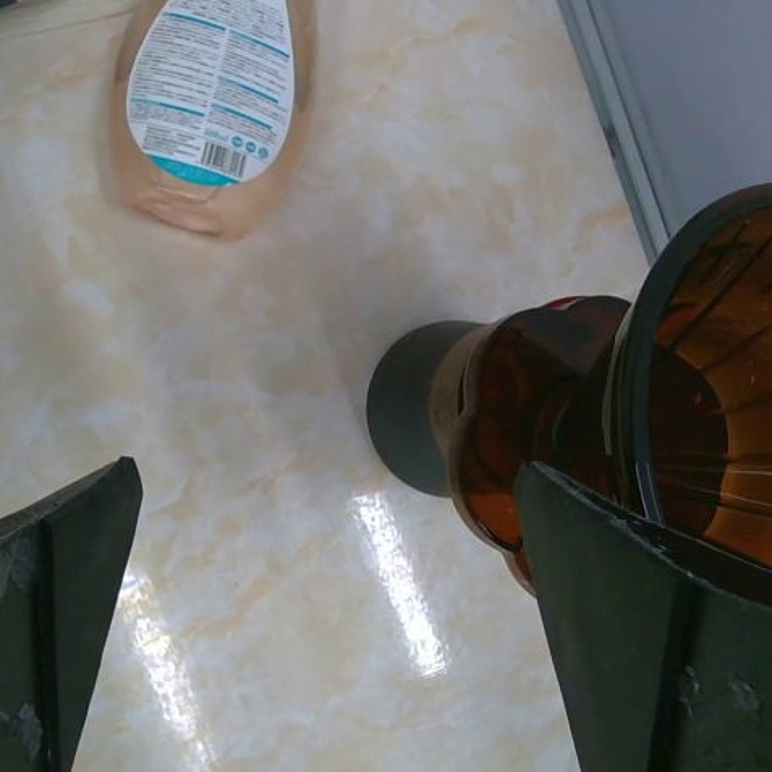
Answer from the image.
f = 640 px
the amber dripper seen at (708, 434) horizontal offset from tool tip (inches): right: 4.4
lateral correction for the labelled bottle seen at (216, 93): left
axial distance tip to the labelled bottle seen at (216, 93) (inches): 7.3
